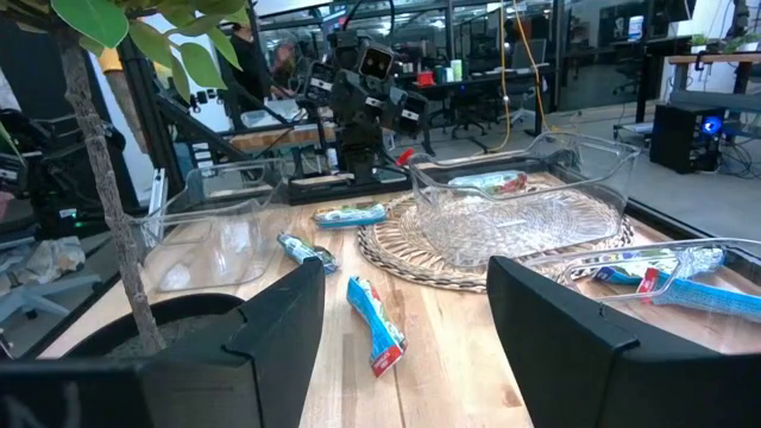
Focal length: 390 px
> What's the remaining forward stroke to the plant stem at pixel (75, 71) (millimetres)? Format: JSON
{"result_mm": 81}
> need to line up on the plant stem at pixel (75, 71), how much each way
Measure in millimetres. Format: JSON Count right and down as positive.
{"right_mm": -142, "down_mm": -53}
